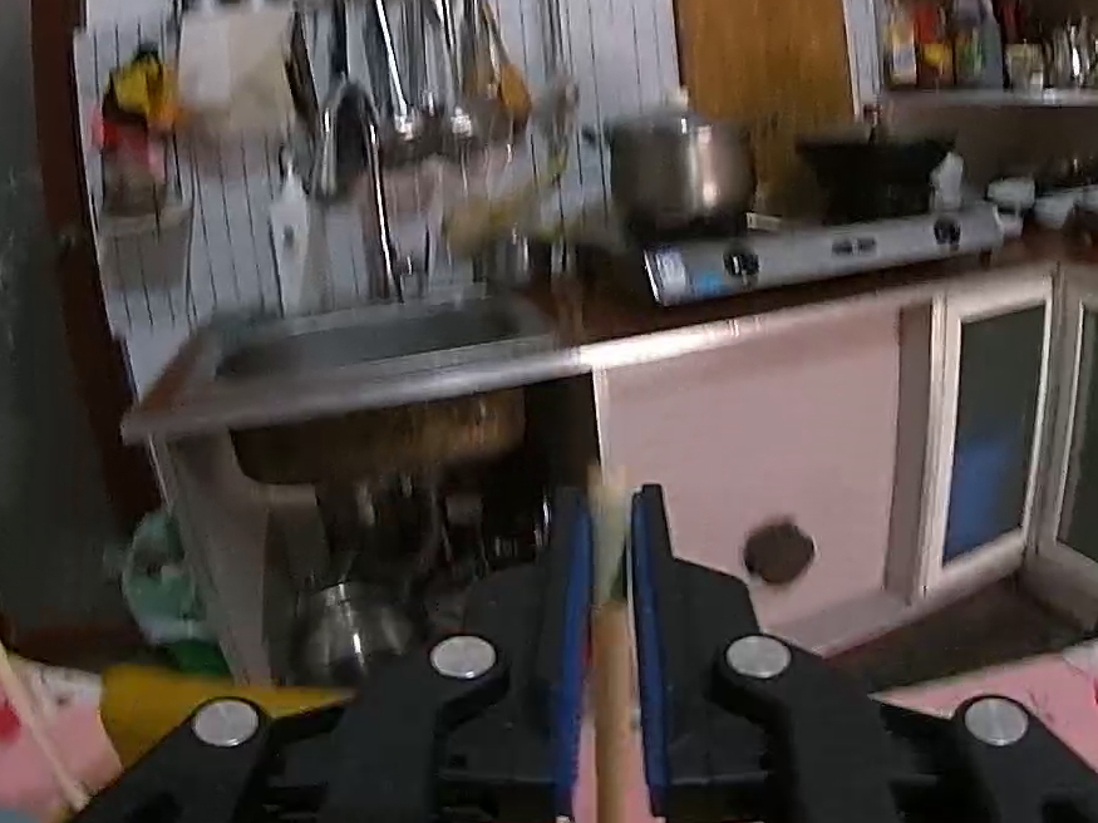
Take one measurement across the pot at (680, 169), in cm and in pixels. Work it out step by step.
Actual size ≈ 23.3 cm
Edges: (610, 177), (752, 157)
Size in the image = √((752 − 610)² + (177 − 157)²) = 143 px
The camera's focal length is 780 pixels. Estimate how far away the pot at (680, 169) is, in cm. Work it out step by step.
Depth = focal length × actual size ÷ size in the image = 780 × 23.3 ÷ 143 = 127.1 cm
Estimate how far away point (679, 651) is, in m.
0.08
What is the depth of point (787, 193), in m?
1.51
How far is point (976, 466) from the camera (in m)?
1.30
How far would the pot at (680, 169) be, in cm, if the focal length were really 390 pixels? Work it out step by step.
Depth = focal length × actual size ÷ size in the image = 390 × 23.3 ÷ 143 = 63.5 cm
